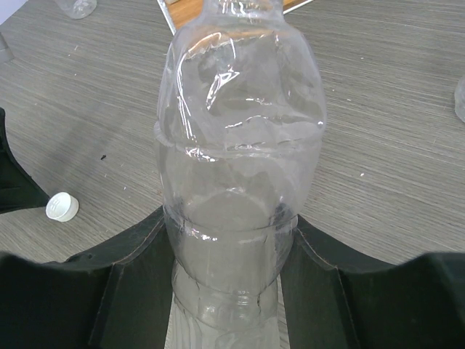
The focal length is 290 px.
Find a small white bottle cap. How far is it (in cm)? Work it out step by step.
Pixel: (62, 209)
Edge pixels: (49, 200), (75, 214)
Size in pixels = √((75 - 49)² + (214 - 200)²) = 30 px
True size ≈ 3.2 cm
Depth = focal length · true size / size in pixels = 290 · 3.2 / 30 = 30.9 cm
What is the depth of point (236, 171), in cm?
9.8
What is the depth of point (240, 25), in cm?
10.1
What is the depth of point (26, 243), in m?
0.314
